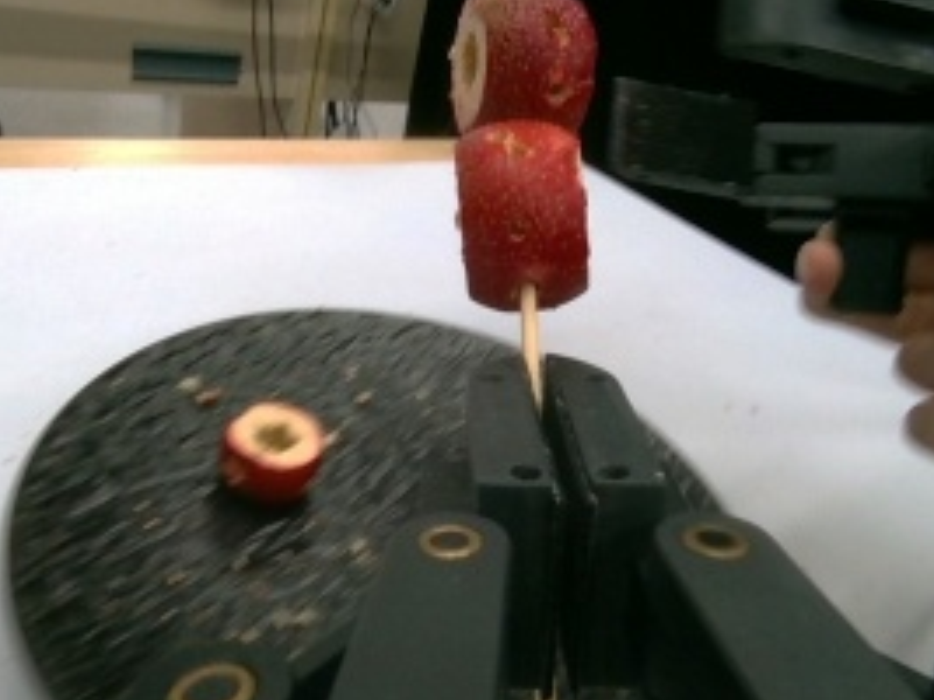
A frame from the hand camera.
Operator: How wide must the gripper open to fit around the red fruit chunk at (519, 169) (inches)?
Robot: 0.7 in
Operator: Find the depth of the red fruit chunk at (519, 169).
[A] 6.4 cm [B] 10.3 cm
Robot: [B]
